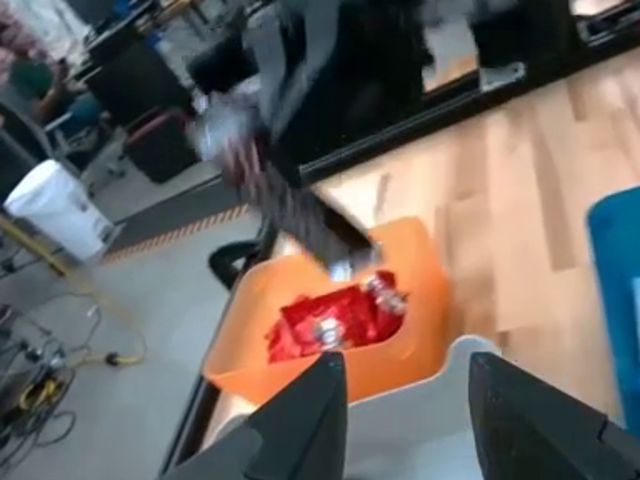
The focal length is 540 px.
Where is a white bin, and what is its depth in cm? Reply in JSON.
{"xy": [49, 200], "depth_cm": 360.9}
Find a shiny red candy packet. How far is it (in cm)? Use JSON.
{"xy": [360, 322], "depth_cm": 40.6}
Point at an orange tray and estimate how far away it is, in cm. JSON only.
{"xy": [394, 364], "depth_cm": 35.5}
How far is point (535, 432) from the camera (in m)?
0.073
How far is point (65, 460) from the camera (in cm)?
227.3
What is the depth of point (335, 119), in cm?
21.7
